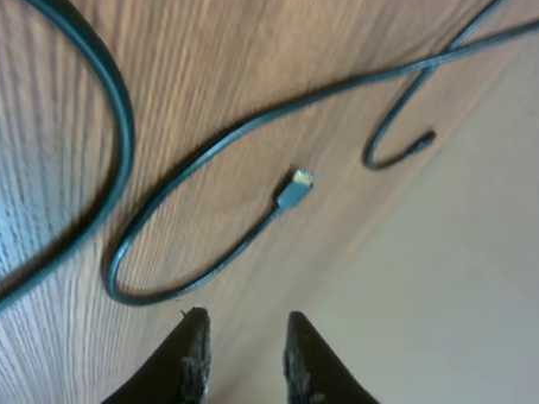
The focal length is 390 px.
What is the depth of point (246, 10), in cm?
11.6
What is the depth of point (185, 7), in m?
0.103
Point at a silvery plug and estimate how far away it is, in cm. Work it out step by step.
Location: (295, 190)
Edges: (282, 210), (308, 171)
Size in pixels = sqrt((308 - 282)**2 + (210 - 171)**2) = 47 px
Actual size ~ 2.8 cm
Depth = focal length * actual size / size in pixels = 390 * 2.8 / 47 = 23.2 cm
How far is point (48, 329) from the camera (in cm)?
17.6
